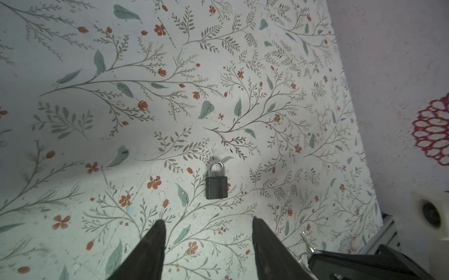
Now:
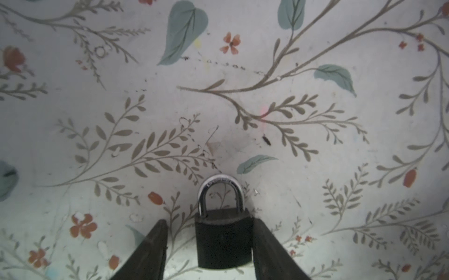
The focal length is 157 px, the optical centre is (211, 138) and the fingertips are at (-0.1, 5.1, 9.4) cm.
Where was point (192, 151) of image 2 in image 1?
[206, 151]
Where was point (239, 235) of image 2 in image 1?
[223, 184]
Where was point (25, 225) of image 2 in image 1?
[124, 180]
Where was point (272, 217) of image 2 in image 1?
[233, 182]
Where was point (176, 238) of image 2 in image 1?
[196, 190]
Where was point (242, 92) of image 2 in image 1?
[223, 132]
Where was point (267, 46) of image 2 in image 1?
[231, 119]
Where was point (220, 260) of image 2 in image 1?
[217, 194]
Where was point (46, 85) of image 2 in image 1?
[153, 117]
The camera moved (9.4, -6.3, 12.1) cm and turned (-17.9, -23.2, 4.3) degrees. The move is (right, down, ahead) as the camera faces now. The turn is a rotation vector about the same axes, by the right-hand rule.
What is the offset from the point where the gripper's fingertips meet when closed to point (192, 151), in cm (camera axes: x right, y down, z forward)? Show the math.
Match in image 1: (206, 151)
Lens distortion: small
Without the rotation = (206, 151) rotated by (17.9, 23.2, -4.3) degrees = (273, 97)
Shift in x = 273 - 192 = 81 px
Pixels from centre = 273 - 211 = 62 px
Depth = (focal length · move right - pixels from centre · move ahead) / shift = (157 · 9.4 - 62 · 12.1) / 81 = (1475.8 - 750.2) / 81 = 725.6 / 81 = 9.0 cm
Right of the camera = (x - centre x) · depth / focal length = (192 - 211) · 9.0 / 157 = -1.1 cm
Down from the camera = (y - centre y) · depth / focal length = (151 - 138) · 9.0 / 157 = 0.7 cm
Offset = (right, down, depth) - fingertips = (-1.1, 0.7, 9.0) - (-0.1, 5.1, 9.4) = (-1.0, -4.4, -0.4) cm
Between the fingers? no
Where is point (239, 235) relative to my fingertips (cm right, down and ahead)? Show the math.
Match in image 1: (223, 184)
Lens distortion: small
Without the rotation = (223, 184) rotated by (17.9, 23.2, -4.3) degrees = (293, 132)
Shift in y = 132 - 235 = -103 px
Pixels from centre = 132 - 138 = -6 px
Depth = (focal length · move down - pixels from centre · move ahead) / shift = (157 · (-6.3) - (-6) · 12.1) / (-103) = (-989.1 - (-72.6)) / (-103) = -916.5 / (-103) = 8.9 cm
Right of the camera ≈ 1.6 cm
Down from the camera ≈ 5.2 cm
Offset = (right, down, depth) - fingertips = (1.6, 5.2, 8.9) - (-0.1, 5.1, 9.4) = (1.7, 0.1, -0.5) cm
Between the fingers? yes
